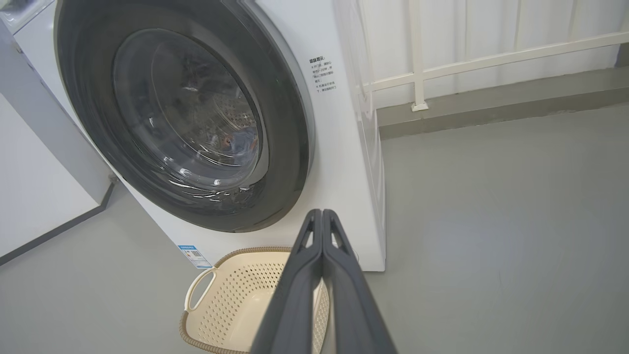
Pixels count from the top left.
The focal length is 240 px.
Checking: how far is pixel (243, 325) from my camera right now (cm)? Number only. 56
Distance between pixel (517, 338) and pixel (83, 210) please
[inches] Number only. 77
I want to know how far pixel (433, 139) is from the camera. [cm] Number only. 104
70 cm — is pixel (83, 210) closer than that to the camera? No.
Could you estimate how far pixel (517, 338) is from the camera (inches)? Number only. 15
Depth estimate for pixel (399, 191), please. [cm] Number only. 80
